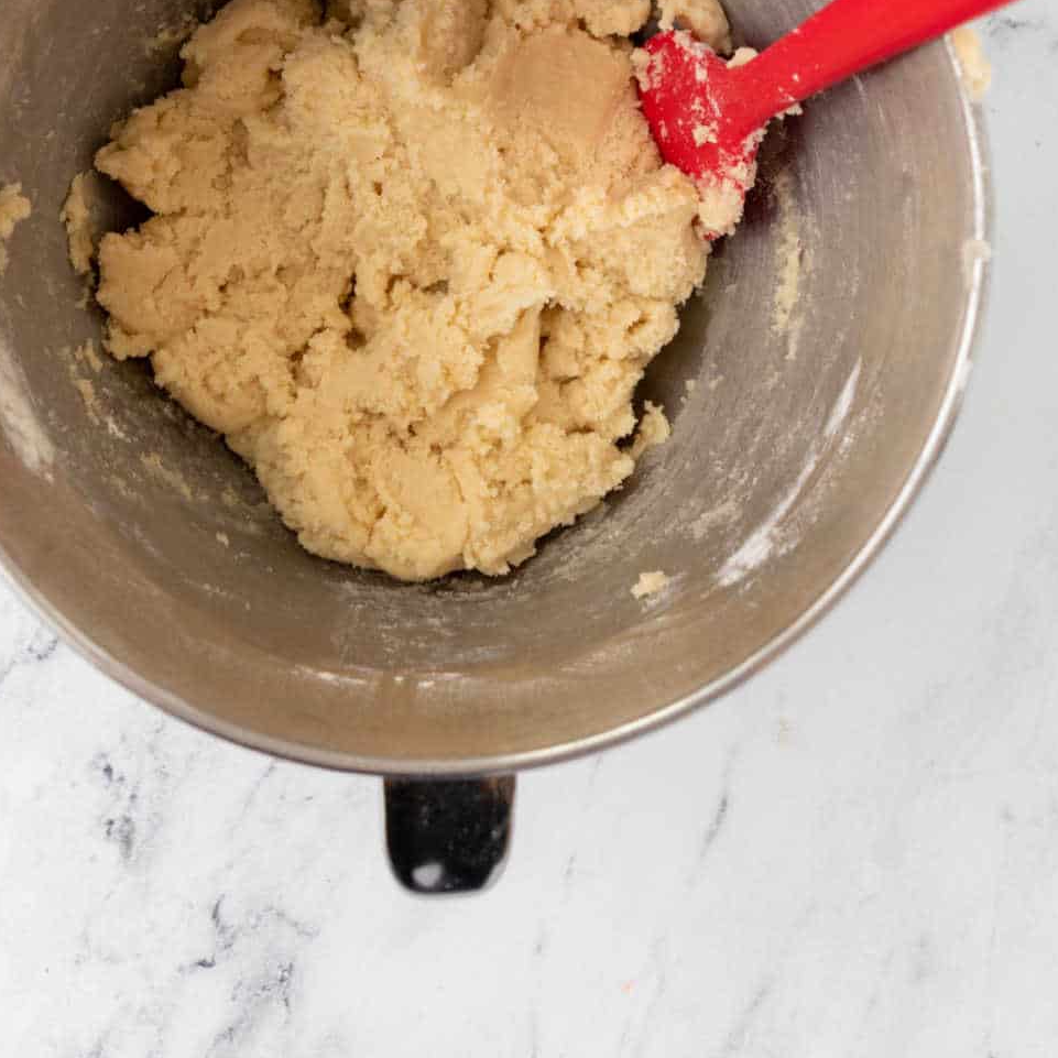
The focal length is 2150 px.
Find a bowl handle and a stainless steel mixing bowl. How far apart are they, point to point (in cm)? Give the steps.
Bowl handle: pixel (448, 830), depth ≈ 45.6 cm
Stainless steel mixing bowl: pixel (730, 369), depth ≈ 51.1 cm
Offset across the image ≈ 11.7 cm
Depth offset = 51.1 − 45.6 = 5.5 cm
Total distance = √(offset across the image² + depth offset²) = √(11.7² + 5.5²) = 12.9 cm
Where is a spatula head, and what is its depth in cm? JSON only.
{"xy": [698, 122], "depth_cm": 49.7}
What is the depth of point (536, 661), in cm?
47.9
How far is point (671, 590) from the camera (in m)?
0.488
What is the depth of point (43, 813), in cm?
53.5
